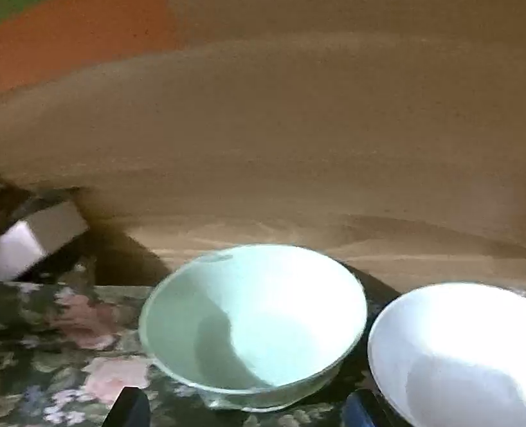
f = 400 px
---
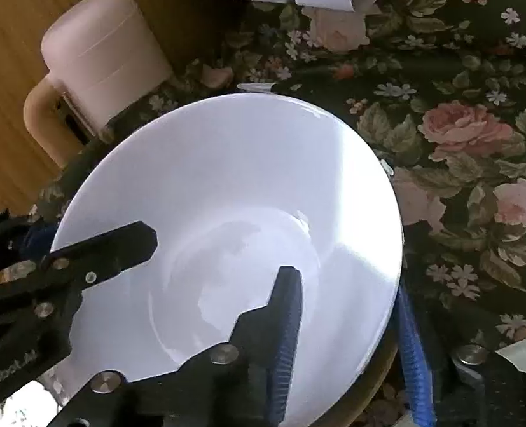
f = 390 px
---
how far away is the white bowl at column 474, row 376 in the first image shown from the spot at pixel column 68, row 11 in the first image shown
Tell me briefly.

About 15.2 inches.

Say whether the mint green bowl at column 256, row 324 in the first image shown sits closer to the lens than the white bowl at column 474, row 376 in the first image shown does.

No

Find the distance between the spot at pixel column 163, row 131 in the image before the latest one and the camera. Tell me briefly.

11.1 inches, roughly.

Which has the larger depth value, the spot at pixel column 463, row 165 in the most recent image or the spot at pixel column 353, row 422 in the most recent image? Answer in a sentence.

The spot at pixel column 463, row 165 in the most recent image is deeper.

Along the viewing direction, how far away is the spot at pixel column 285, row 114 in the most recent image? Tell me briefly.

6.2 inches, roughly.

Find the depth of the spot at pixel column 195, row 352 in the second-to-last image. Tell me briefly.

Around 10.6 inches.

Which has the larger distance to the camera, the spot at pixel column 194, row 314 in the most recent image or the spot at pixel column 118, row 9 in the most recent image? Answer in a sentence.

That's the spot at pixel column 118, row 9 in the most recent image.

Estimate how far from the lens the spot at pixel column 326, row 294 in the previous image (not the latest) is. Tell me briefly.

About 10.8 inches from the camera.

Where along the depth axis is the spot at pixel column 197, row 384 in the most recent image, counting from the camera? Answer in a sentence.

The depth is 2.9 inches.

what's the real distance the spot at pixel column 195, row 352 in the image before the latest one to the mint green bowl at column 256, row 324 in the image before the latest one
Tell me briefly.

About 2.1 inches, straight-line.

